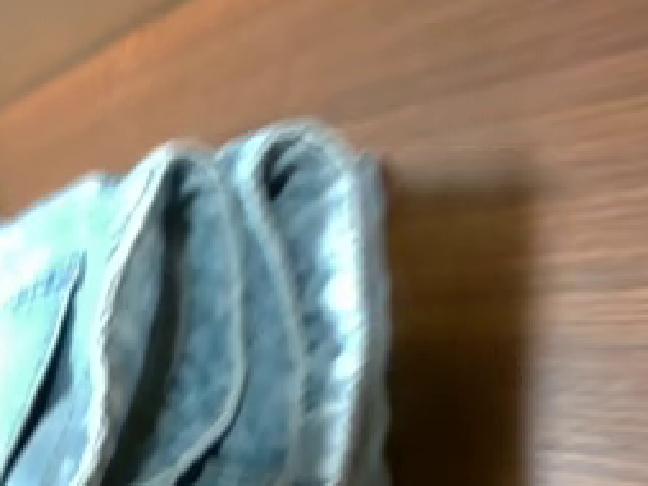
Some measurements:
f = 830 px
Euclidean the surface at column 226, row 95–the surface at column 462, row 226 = 154 millimeters
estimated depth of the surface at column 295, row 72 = 341 millimeters
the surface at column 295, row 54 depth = 345 millimeters
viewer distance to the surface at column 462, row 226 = 259 millimeters
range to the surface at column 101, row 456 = 209 millimeters
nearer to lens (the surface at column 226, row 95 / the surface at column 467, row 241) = The surface at column 467, row 241
